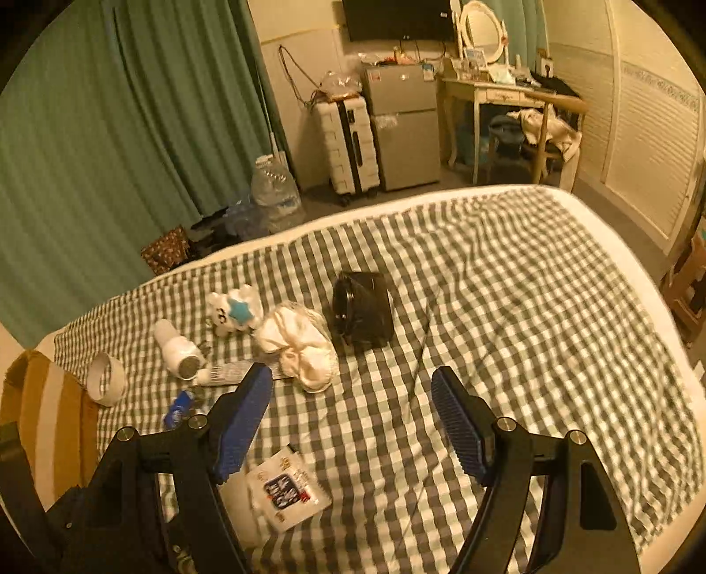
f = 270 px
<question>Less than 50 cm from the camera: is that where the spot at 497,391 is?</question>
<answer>Yes.</answer>
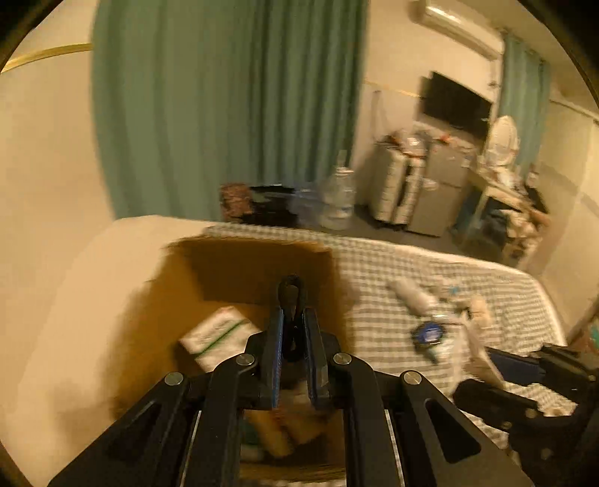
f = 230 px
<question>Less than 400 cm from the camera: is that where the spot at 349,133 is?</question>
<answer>Yes.</answer>
